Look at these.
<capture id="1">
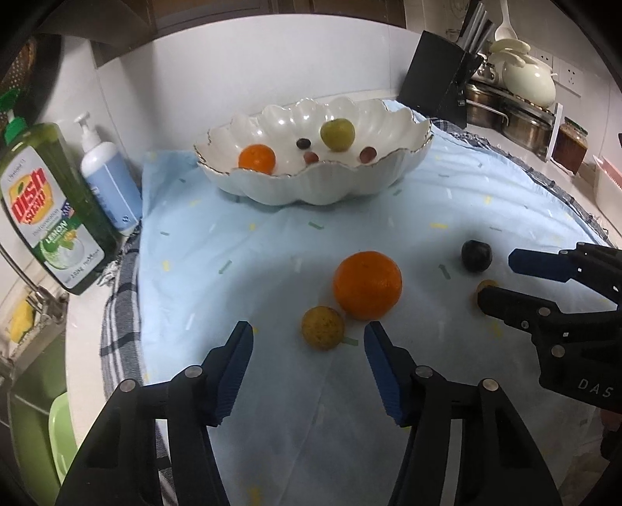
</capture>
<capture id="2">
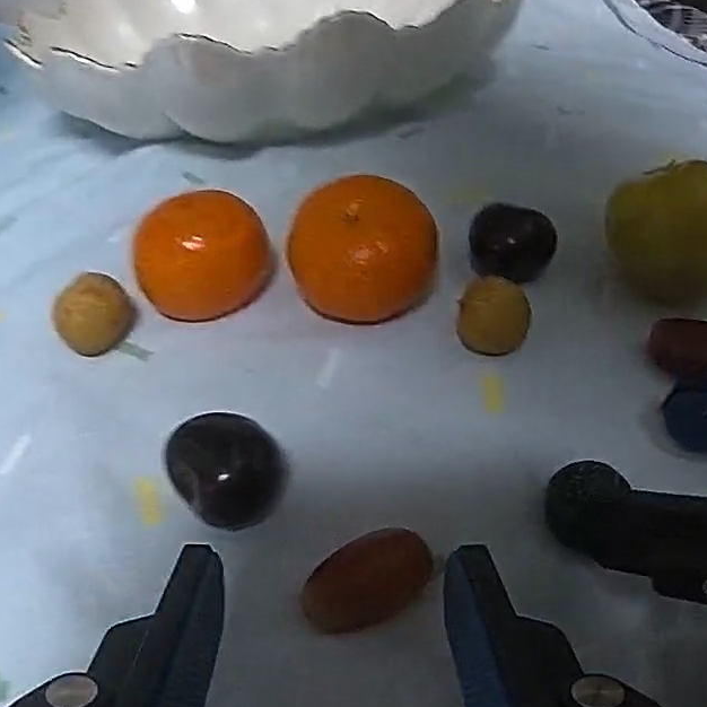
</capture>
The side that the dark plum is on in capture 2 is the left.
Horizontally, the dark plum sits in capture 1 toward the right.
